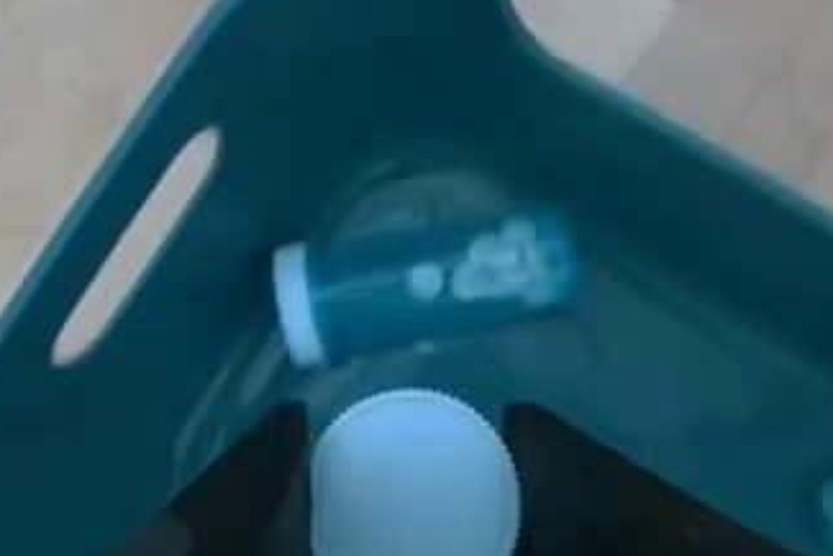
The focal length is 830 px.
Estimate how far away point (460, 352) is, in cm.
18.9
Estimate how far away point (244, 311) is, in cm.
19.0
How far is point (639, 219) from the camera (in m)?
0.172
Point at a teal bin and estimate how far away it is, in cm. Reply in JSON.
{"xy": [767, 357], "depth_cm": 18.2}
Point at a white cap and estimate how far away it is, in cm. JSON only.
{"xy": [413, 475], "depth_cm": 9.8}
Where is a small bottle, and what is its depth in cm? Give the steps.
Position in the image: (378, 293)
Opposite edges: (279, 308), (576, 266)
Apparent size = √((576 − 279)² + (308 − 266)²) = 300 px
True size ≈ 6.3 cm
Depth = focal length × true size / apparent size = 830 × 6.3 / 300 = 17.4 cm
